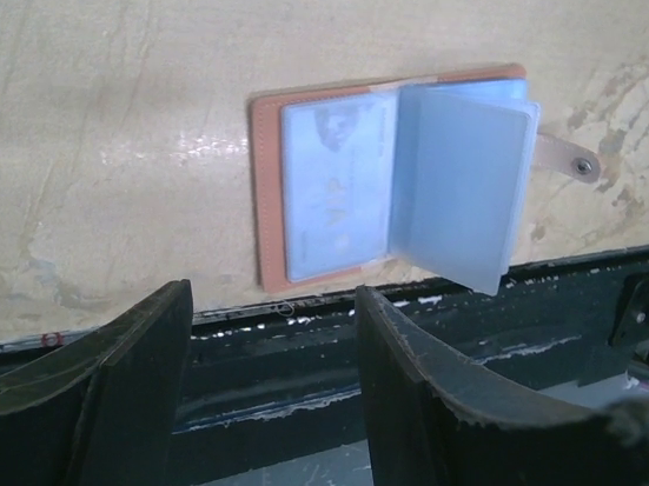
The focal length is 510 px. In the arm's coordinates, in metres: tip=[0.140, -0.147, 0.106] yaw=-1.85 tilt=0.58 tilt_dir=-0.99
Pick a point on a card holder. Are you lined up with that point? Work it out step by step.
Card holder: pixel (392, 159)
Where the gripper would land: (193, 182)
Gap right in the picture ≈ 0.103 m
Gap up in the picture ≈ 0.001 m
Picture right, in the arm's axes = (cos(yaw), sin(yaw)) = (cos(-1.85), sin(-1.85)) = (-0.276, -0.961)
Picture up, in the arm's axes = (-sin(yaw), cos(yaw)) = (0.961, -0.276)
Move = gap right · picture right + gap up · picture up = 0.103 · (-0.276, -0.961) + 0.001 · (0.961, -0.276) = (-0.027, -0.099) m
Target = tip + move = (0.140, -0.147) + (-0.027, -0.099) = (0.113, -0.246) m
Distance to move = √((-0.027)² + (-0.099)²) = 0.103 m
Lined up (within 0.02 m)? 0.103 ≥ 0.02, so no
